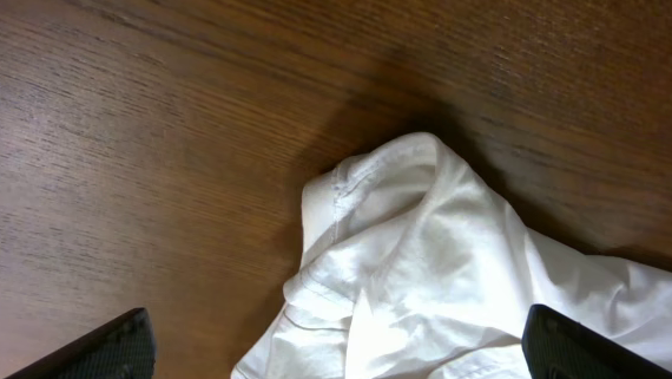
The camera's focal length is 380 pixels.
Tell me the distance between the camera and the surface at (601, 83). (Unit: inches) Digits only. 5.7
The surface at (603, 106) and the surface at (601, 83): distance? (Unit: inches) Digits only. 0.4
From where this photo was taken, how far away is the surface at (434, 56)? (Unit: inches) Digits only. 5.5
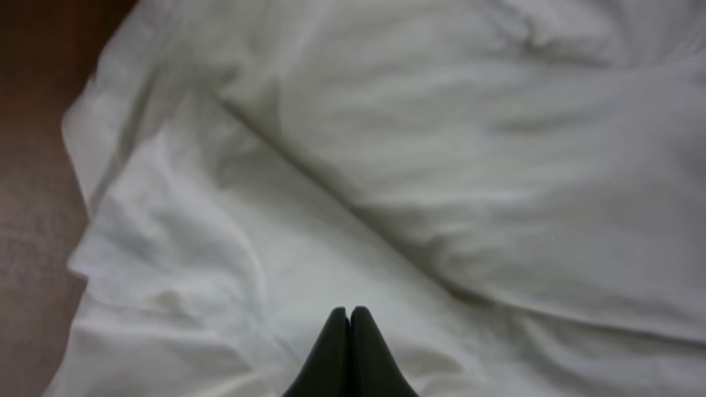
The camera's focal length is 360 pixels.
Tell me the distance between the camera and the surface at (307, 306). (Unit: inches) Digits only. 7.5
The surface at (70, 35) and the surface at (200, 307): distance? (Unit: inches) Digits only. 5.3
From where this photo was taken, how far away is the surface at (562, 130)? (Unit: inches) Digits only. 6.9
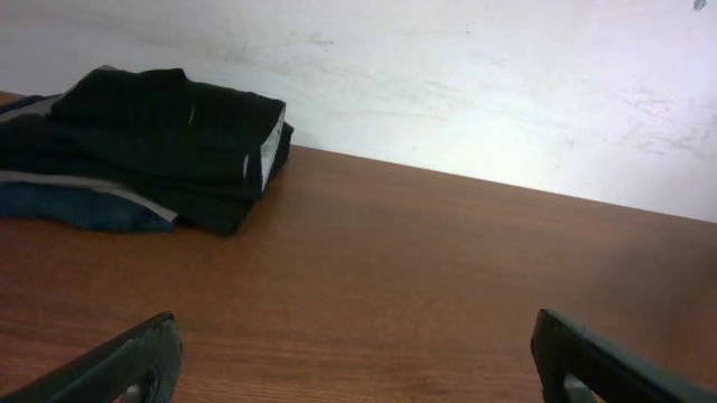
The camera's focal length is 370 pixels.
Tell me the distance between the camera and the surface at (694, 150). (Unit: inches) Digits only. 25.5
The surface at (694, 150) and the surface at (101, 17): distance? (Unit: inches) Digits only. 39.2
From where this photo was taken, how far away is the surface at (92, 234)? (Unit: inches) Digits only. 13.3
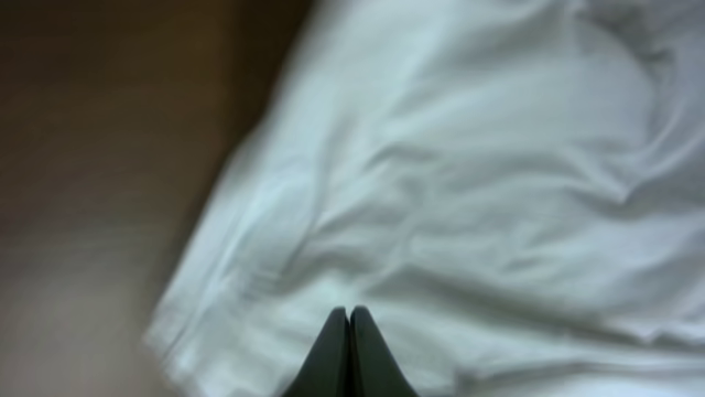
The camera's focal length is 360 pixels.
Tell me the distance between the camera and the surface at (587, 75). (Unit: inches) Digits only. 7.2
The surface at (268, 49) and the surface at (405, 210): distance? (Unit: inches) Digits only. 4.2
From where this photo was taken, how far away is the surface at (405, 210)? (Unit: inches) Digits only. 7.7
